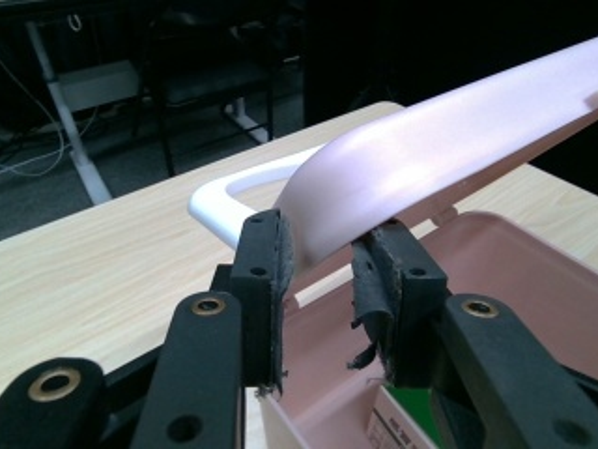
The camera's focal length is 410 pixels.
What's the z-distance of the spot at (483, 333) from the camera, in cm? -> about 6.4 centimetres
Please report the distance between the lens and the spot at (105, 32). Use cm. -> about 156.6 centimetres
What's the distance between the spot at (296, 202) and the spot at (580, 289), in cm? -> about 25.4 centimetres
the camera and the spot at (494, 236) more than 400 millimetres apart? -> no
